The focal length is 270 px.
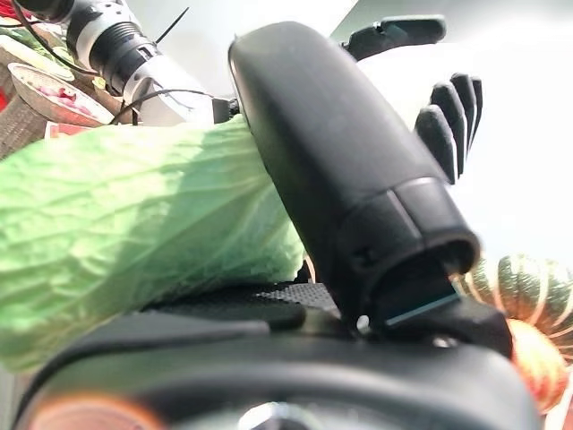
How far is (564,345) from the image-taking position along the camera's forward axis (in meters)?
0.41

